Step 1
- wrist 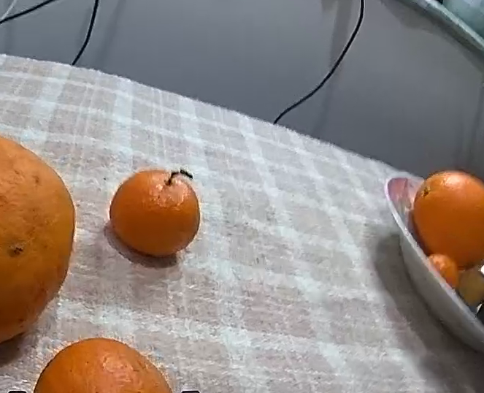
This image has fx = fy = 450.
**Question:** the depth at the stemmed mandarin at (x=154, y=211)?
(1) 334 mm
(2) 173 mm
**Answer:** 2

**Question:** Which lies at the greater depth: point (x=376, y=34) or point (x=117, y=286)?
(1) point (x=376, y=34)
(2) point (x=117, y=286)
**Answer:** 1

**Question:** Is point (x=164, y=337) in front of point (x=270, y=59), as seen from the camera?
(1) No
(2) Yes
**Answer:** 2

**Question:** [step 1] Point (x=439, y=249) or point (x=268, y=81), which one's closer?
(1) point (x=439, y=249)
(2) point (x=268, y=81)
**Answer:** 1

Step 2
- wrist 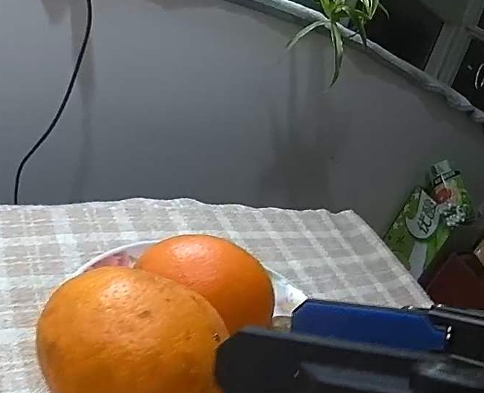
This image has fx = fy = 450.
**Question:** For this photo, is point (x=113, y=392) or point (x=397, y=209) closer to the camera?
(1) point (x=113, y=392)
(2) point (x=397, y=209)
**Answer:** 1

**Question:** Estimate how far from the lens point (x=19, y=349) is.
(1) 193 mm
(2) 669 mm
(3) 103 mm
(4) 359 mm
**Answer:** 1

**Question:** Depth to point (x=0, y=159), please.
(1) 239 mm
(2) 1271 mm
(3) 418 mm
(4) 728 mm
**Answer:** 3

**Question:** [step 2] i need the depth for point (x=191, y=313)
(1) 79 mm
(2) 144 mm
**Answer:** 2

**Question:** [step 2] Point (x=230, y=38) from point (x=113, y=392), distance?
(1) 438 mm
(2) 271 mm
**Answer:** 1

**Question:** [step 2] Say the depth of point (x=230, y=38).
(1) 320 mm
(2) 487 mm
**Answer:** 2

